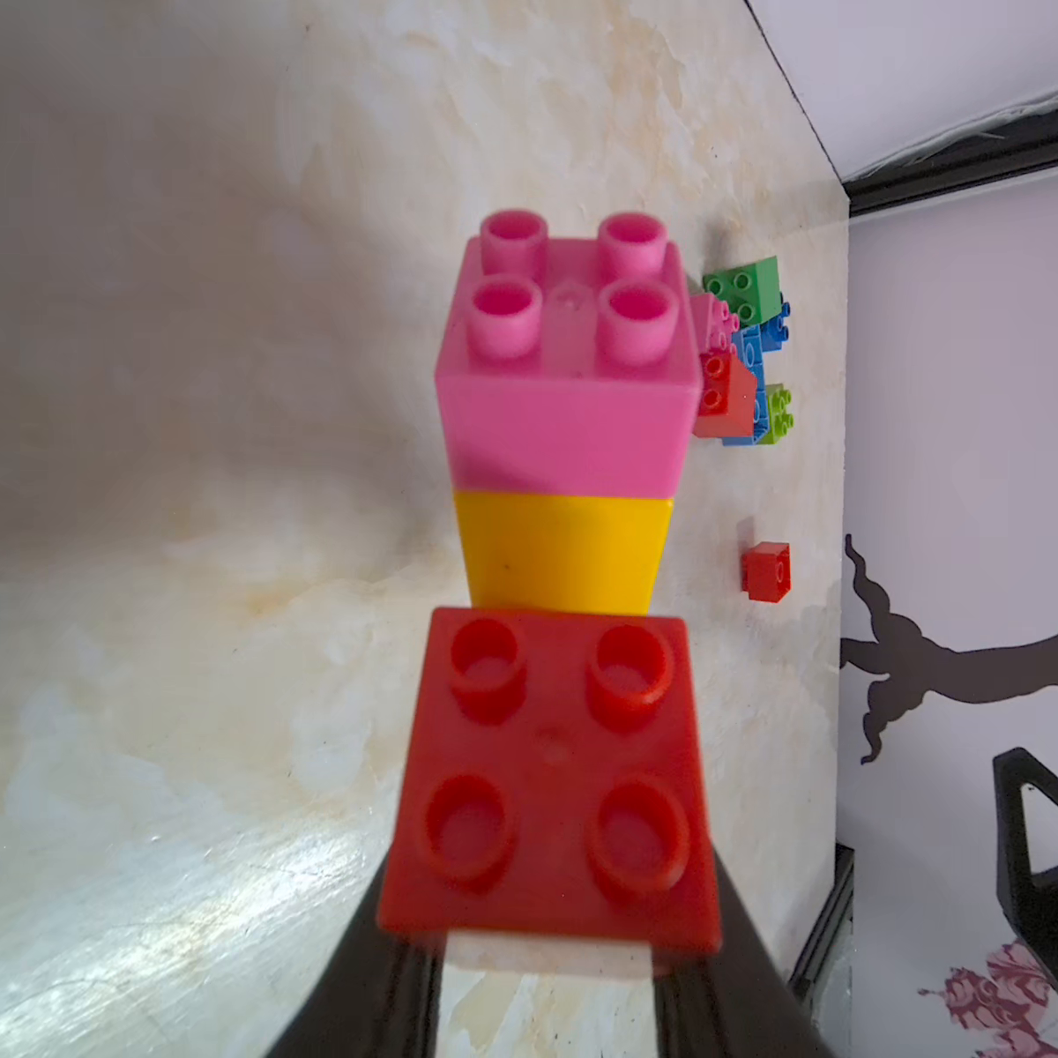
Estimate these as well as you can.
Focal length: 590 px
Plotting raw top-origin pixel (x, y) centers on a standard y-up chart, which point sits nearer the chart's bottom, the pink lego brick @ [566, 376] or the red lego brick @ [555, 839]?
the pink lego brick
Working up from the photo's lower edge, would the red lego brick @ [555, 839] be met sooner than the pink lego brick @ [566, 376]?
yes
